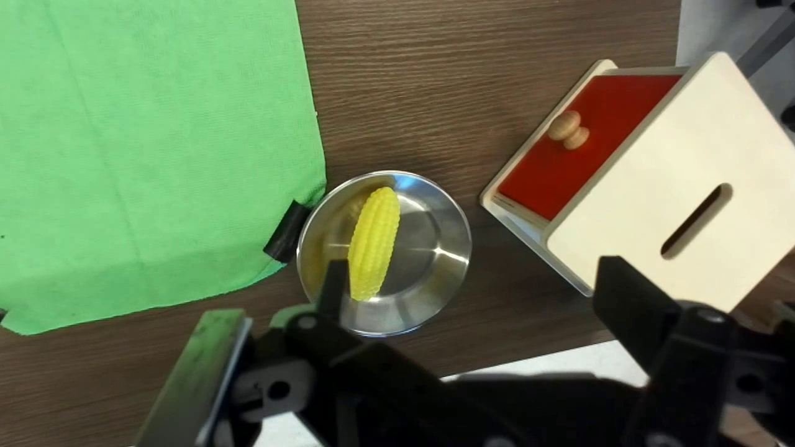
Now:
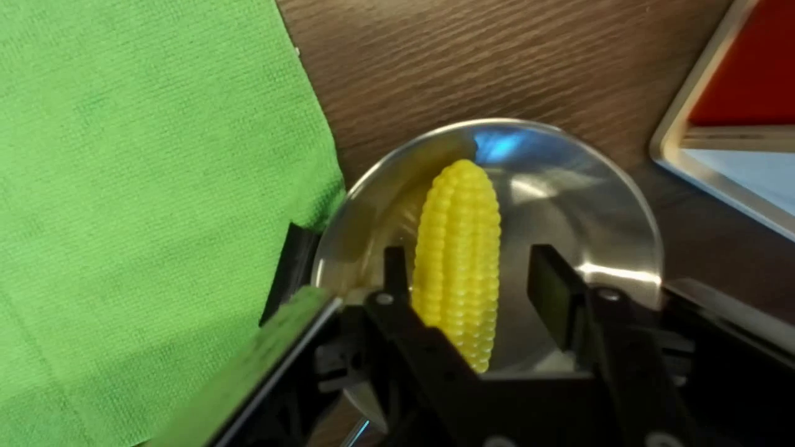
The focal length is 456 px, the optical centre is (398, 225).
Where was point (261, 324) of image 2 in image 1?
[263, 251]
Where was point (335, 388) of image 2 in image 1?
on the gripper
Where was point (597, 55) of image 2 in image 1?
[463, 147]
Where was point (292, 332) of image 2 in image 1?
on the gripper
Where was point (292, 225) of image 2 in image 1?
[294, 201]
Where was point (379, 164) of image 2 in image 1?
[347, 181]
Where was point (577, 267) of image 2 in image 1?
[433, 249]
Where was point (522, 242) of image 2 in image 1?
[408, 230]
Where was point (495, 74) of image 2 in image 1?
[412, 145]
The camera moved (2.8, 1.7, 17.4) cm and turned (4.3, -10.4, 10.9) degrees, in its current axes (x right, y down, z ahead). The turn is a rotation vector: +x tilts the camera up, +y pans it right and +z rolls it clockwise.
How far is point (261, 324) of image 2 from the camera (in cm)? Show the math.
Same point in image 1: (263, 251)
Lens distortion: small
With the camera's turn undone = (263, 251) rotated by (-4.3, 10.4, -10.9) degrees = (358, 301)
Disparity in x = 358 − 261 = 97 px
Pixels from centre = 358 − 398 = -40 px
Depth = (focal length × move right − pixels from centre × move ahead) ÷ disparity = (456 × 2.8 − (-40) × 17.4) ÷ 97 = (1276.8 − (-696)) ÷ 97 = 1972.8 ÷ 97 = 20.3 cm
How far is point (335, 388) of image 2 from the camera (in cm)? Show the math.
Same point in image 1: it moves with the camera, so can't triangulate
Estimated depth ≈ 11.8 cm
